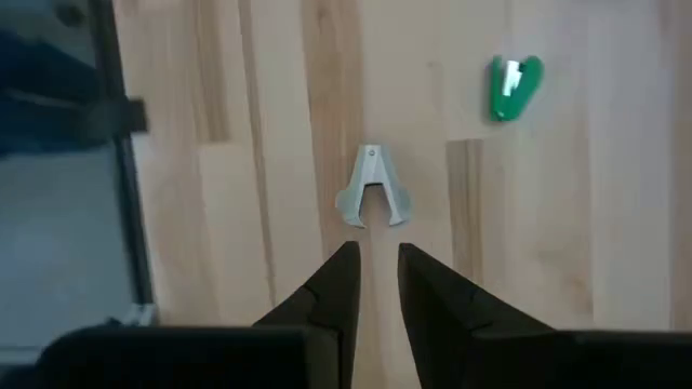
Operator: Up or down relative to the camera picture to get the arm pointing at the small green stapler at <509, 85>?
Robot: Up
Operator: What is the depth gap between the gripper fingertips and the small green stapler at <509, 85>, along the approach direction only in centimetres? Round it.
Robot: 12 centimeters
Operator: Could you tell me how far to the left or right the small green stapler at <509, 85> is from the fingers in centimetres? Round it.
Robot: 9 centimeters to the right
